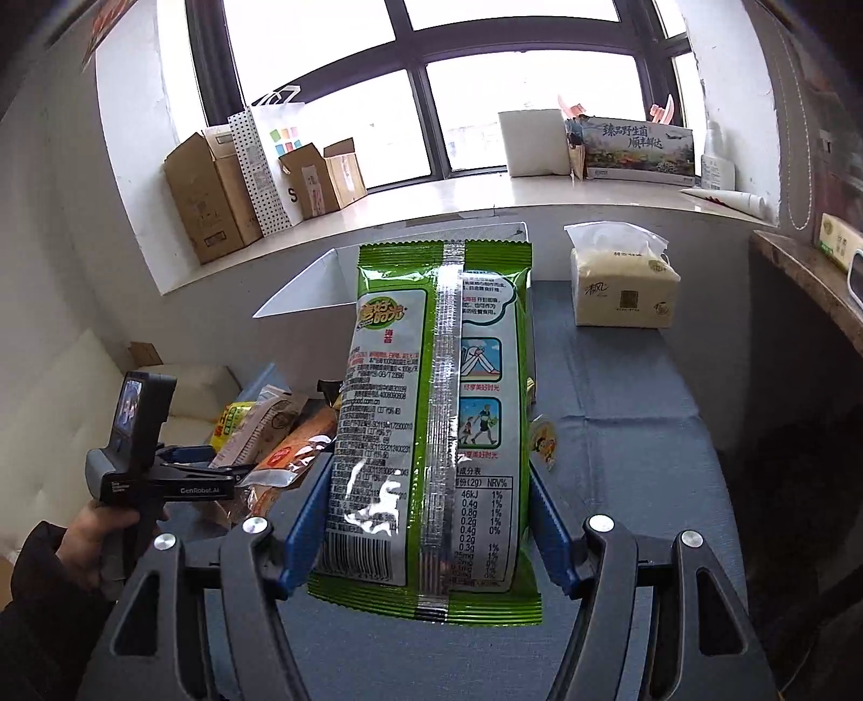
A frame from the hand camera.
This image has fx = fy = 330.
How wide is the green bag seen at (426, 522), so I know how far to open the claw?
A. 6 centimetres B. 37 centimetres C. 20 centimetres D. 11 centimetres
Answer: A.
